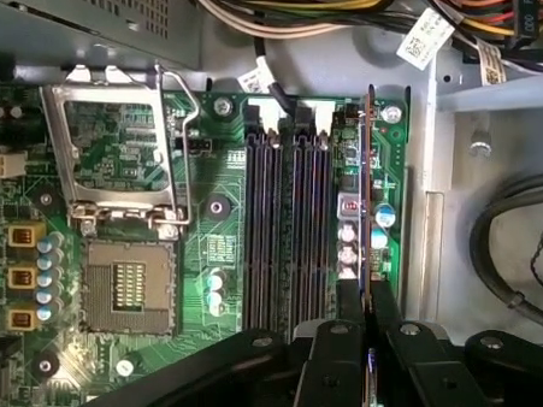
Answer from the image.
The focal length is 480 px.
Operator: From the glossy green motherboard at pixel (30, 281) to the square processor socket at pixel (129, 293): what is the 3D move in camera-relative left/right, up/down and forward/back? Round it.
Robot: 4 centimetres to the right, 1 centimetre down, 1 centimetre forward
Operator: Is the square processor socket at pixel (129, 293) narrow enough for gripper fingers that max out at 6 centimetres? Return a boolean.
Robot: true
